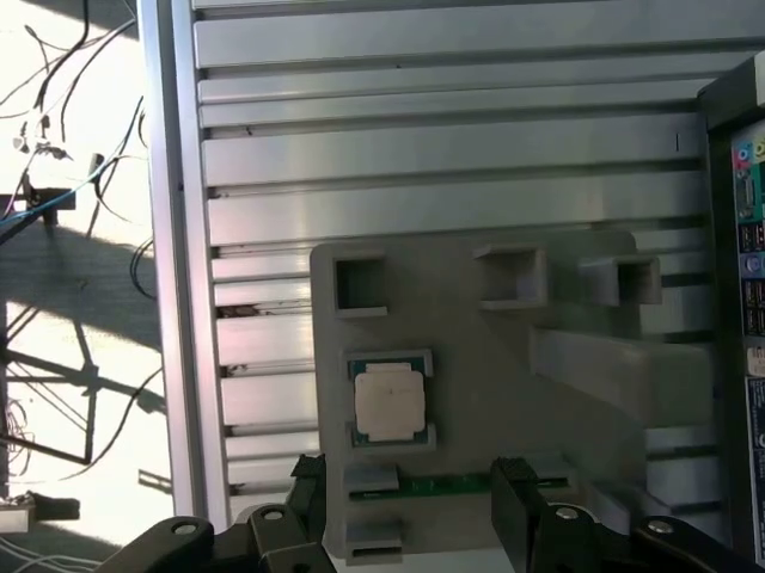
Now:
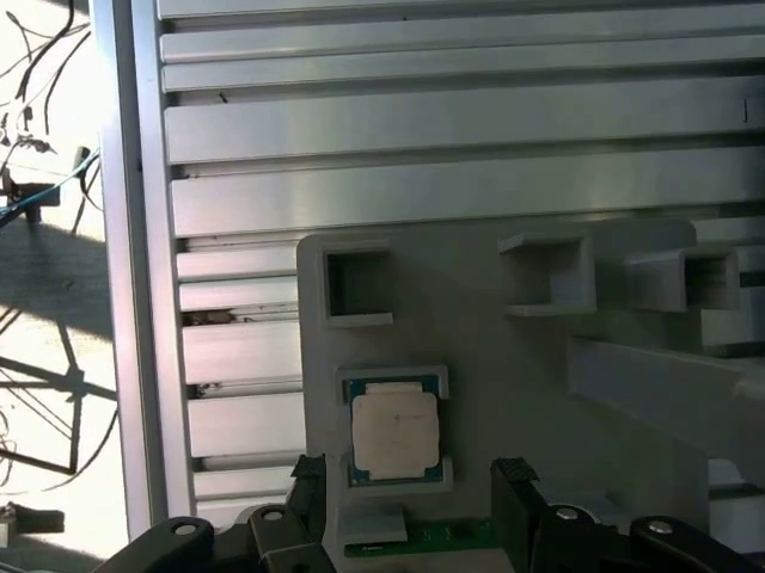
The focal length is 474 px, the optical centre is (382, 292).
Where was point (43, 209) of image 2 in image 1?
[60, 213]
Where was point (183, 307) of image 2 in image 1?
[217, 303]
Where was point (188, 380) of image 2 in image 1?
[221, 362]
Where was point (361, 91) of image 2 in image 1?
[362, 126]
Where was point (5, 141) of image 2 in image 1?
[24, 148]
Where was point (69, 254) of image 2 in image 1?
[84, 255]
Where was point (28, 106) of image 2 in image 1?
[45, 115]
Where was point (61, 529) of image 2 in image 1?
[77, 516]
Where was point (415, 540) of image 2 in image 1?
[405, 489]
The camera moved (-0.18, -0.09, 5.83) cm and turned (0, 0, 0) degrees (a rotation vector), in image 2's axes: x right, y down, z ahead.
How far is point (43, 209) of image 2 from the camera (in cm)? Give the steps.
Match in image 1: (60, 213)
Lens distortion: small
With the camera's turn undone = (60, 213) rotated by (0, 0, 0) degrees = (60, 213)
Parallax in x = 60 - 43 = 17 px
Pixels from centre = 60 - 382 = -322 px
Depth = (focal length * move right - pixels from centre * move ahead) / parallax = (474 * (-0.18) - (-322) * 5.83) / 17 = (-85.32 - (-1877.26)) / 17 = 1791.94 / 17 = 105.4 cm
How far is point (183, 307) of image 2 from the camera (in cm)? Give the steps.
Match in image 1: (217, 303)
Lens distortion: small
With the camera's turn undone = (217, 303) rotated by (0, 0, 0) degrees = (217, 303)
Parallax in x = 217 - 183 = 34 px
Pixels from centre = 217 - 382 = -165 px
Depth = (focal length * move right - pixels from centre * move ahead) / parallax = (474 * (-0.18) - (-165) * 5.83) / 34 = (-85.32 - (-961.95)) / 34 = 876.63 / 34 = 25.8 cm
